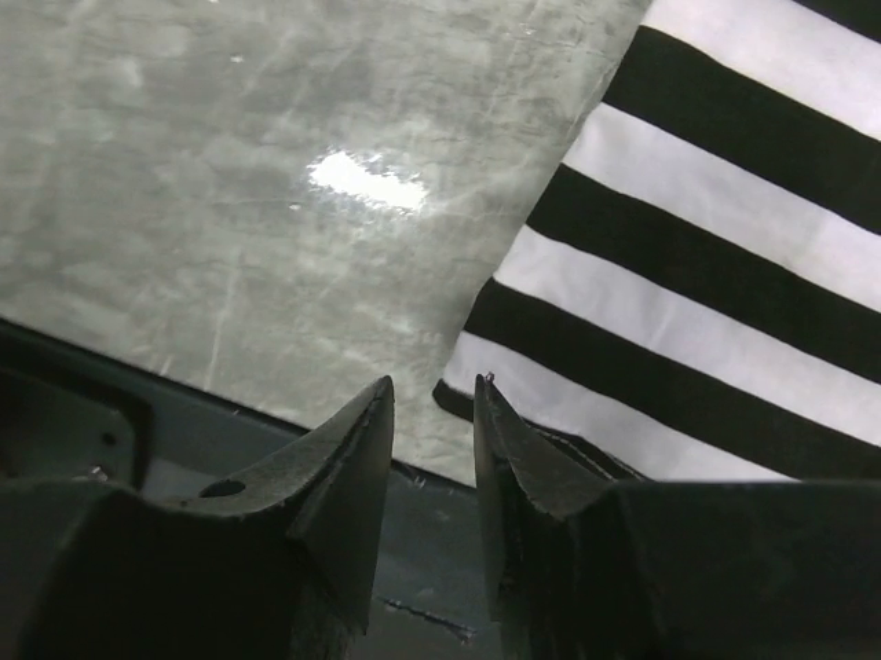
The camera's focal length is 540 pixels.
**lateral offset of the striped cloth seen at (677,315) from the gripper fingers (centimeters)? Format: JSON Positive means right.**
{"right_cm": 7.5}

**Would the striped cloth seen at (677,315) remain out ahead of the end effector after it moves 5.6 cm forward? Format: JSON**
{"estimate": false}

